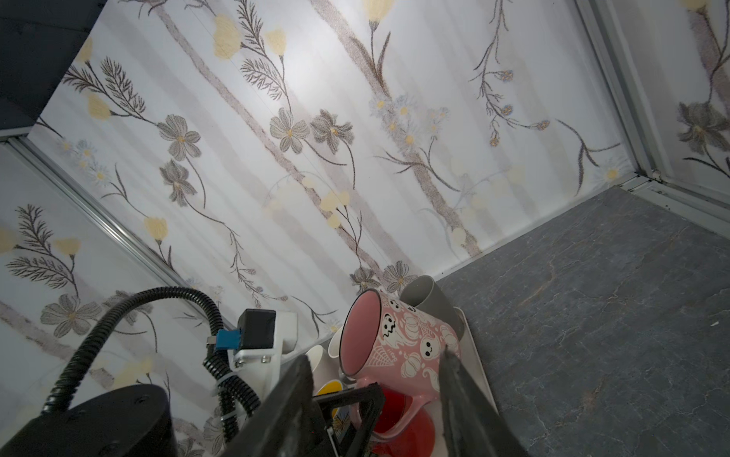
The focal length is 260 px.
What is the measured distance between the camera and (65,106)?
0.733m

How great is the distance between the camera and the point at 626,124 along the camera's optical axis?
0.488 m

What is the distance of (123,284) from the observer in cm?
74.1

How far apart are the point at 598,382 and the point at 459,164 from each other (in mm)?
428

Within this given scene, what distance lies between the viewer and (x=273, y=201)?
28.92 inches

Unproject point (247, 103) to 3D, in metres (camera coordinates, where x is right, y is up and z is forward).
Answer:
(-0.289, 0.288, 0.643)

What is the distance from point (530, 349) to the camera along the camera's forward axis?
1.336 feet

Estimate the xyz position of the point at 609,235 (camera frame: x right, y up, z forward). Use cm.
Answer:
(43.2, -1.2, 45.4)

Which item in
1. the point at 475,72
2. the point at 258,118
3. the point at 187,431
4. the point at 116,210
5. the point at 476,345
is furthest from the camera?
the point at 116,210

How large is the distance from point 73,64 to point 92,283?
0.526 metres

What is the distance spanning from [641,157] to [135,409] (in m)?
0.789

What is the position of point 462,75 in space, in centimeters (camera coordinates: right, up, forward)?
(20.3, 29.7, 53.2)

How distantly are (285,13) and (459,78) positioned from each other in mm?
397

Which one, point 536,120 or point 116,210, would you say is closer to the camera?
point 536,120

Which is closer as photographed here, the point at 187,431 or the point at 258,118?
the point at 258,118

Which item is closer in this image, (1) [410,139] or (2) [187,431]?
(1) [410,139]

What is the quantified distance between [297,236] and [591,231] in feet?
2.235

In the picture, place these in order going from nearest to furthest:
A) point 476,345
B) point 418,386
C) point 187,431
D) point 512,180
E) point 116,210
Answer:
point 418,386 < point 476,345 < point 512,180 < point 187,431 < point 116,210

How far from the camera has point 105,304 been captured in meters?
0.697

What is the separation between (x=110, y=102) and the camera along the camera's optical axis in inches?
27.58

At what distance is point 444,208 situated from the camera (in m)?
0.645

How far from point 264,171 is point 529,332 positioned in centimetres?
67.7

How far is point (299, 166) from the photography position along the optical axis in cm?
68.4
